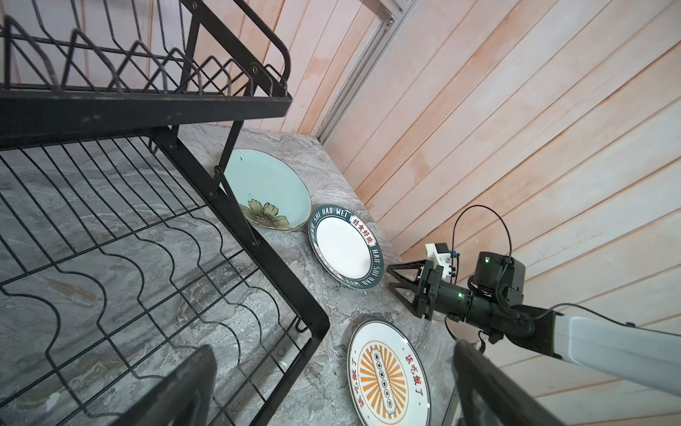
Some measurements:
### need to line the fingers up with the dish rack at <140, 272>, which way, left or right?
left

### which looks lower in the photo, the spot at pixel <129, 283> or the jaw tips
the jaw tips

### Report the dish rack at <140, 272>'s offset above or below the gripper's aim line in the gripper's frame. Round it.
down by 4 inches

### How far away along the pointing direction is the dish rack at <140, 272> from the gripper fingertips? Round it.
around 7 inches

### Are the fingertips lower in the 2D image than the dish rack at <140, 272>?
yes

